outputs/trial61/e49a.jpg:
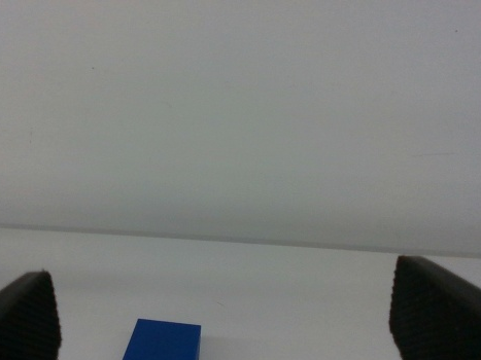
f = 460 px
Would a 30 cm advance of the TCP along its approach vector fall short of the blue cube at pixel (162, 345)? nope
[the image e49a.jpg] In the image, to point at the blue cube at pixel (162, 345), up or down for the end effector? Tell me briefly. The gripper should go down.
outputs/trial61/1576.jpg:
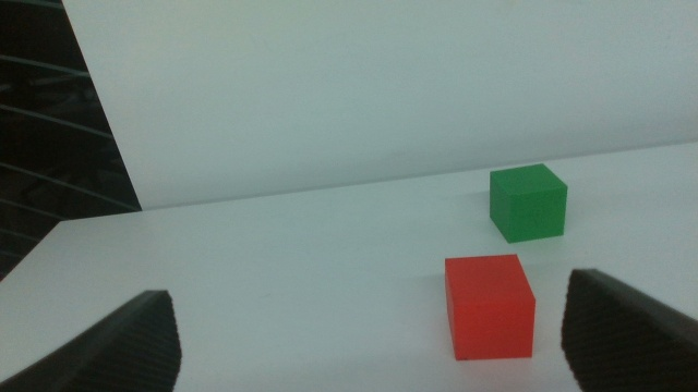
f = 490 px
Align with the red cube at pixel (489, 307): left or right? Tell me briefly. The answer is right.
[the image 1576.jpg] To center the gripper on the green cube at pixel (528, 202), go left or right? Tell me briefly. Should be right.
